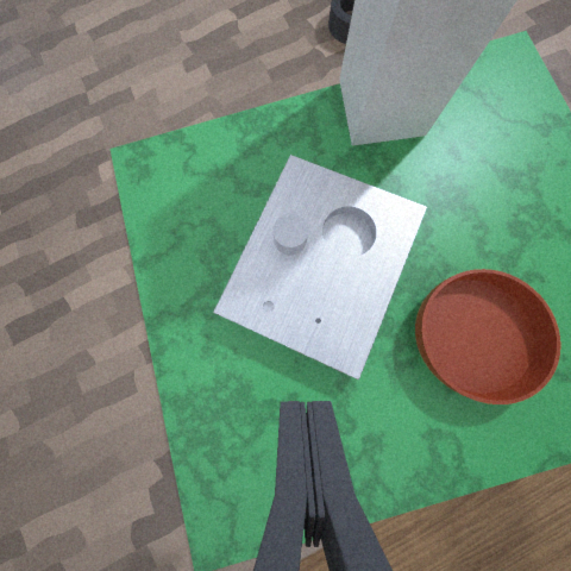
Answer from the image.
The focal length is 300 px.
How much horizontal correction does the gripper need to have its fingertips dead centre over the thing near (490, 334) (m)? 0.137 m.
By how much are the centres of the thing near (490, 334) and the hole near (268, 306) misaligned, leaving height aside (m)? 0.154 m.
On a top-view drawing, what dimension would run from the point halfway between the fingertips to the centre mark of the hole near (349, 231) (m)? 0.118 m.
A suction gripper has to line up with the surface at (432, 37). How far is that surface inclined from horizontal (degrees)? 90 deg.
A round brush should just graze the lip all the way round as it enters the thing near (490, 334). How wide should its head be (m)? 0.087 m.
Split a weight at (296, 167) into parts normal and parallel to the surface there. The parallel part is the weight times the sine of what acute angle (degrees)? 0 deg.
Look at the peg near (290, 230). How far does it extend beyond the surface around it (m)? 0.019 m.
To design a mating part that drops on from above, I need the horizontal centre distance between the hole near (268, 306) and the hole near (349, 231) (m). 0.083 m.
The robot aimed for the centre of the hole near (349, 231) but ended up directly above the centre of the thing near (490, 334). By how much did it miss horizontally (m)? 0.120 m.
